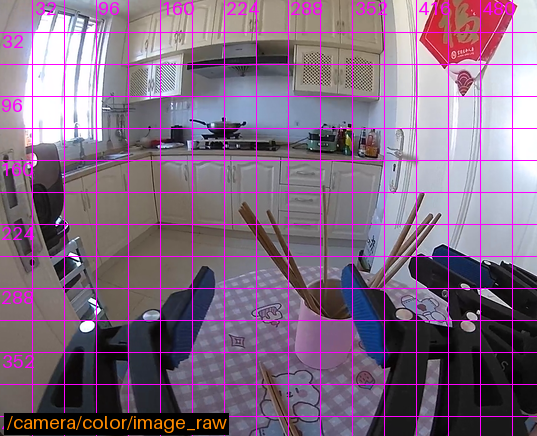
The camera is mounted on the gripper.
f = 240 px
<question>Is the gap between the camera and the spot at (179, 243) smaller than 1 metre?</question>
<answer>No.</answer>
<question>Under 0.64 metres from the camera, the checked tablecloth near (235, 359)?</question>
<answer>Yes.</answer>
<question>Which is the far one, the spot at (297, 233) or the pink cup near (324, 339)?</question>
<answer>spot at (297, 233)</answer>
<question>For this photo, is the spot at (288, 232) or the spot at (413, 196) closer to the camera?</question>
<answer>spot at (413, 196)</answer>
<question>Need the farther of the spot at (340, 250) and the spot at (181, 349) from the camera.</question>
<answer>spot at (340, 250)</answer>
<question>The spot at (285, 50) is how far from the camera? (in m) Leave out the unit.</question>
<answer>1.75</answer>
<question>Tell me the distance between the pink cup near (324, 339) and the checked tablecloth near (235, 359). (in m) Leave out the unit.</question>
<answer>0.13</answer>
